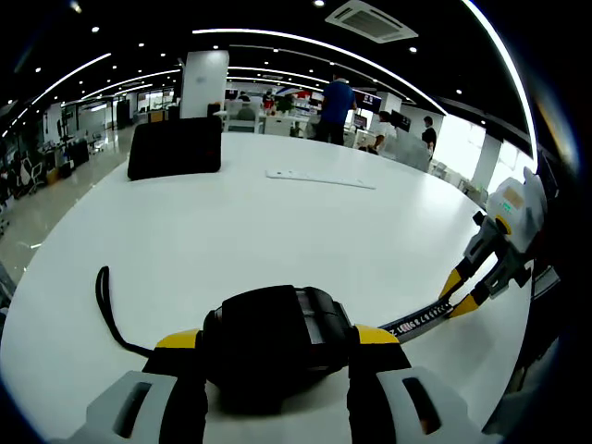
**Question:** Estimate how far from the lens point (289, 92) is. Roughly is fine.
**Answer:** Approximately 5.32 metres.

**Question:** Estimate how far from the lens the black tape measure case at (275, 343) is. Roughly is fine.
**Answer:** Approximately 0.07 metres.

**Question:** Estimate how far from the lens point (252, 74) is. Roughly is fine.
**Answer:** Approximately 4.85 metres.

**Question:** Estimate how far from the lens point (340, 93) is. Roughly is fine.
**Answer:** Approximately 2.17 metres.

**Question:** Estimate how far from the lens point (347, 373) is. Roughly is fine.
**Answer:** Approximately 0.13 metres.

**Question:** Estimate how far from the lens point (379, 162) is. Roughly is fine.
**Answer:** Approximately 0.86 metres.

